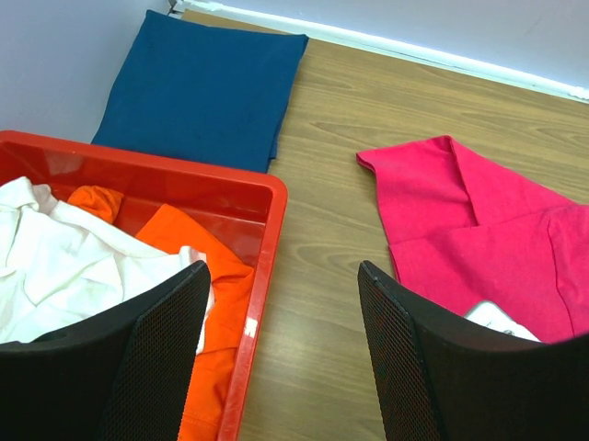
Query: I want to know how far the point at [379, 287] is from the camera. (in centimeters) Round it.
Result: Around 11 centimeters
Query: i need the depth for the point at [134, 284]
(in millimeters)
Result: Around 326 millimeters
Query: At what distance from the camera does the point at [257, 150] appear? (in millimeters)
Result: Around 401 millimeters
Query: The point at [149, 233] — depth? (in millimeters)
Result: Around 377 millimeters
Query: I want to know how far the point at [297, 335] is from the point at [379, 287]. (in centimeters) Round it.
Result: Around 26 centimeters
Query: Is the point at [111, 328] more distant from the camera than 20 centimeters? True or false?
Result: False
